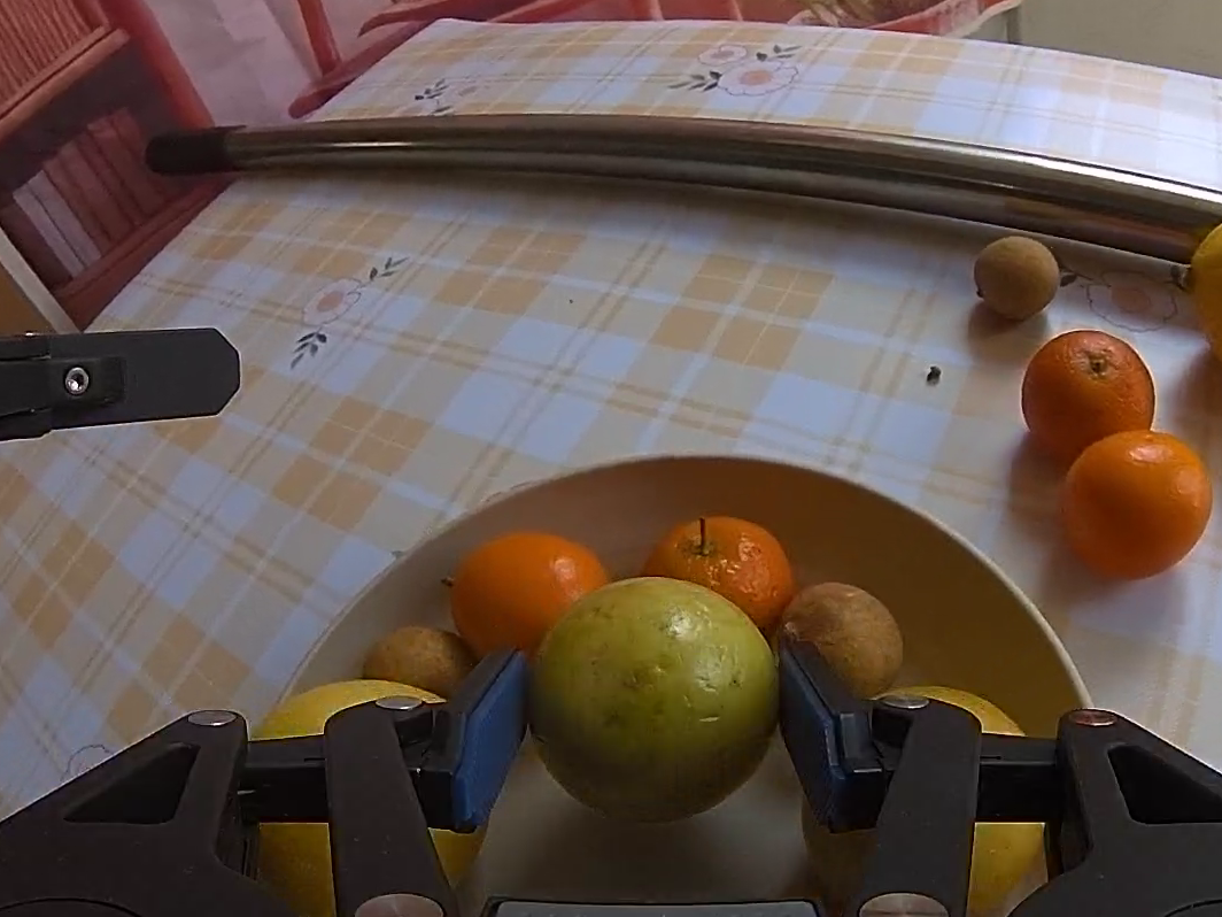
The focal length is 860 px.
Turn the picture a quarter turn clockwise: would the green-yellow round fruit located at (650,684) be above or below the small brown fruit located at (842,622)? Above
Going sideways from the right border of the picture to the green-yellow round fruit located at (650,684), would the path cross the small brown fruit located at (842,622)'s horizontal position? Yes
Leaving out the nearer of the green-yellow round fruit located at (650,684) and the small brown fruit located at (842,622) to the camera, is the small brown fruit located at (842,622) the one left? Yes
